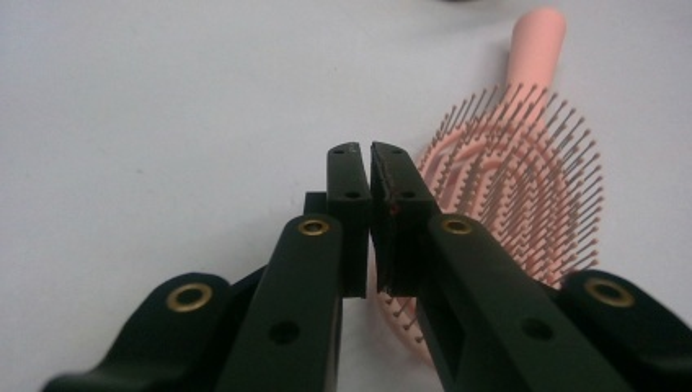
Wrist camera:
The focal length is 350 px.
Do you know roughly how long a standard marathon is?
About 42.2 kilometres.
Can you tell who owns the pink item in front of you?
No, I can't tell.
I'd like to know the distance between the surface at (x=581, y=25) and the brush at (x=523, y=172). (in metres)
Roughly 0.190 meters
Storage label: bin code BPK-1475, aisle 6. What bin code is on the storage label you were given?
The bin code is BPK-1475.
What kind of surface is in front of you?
A plain, whitish surface.
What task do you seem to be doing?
Possibly reaching for a hairbrush.
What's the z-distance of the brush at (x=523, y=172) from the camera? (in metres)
Roughly 0.162 meters
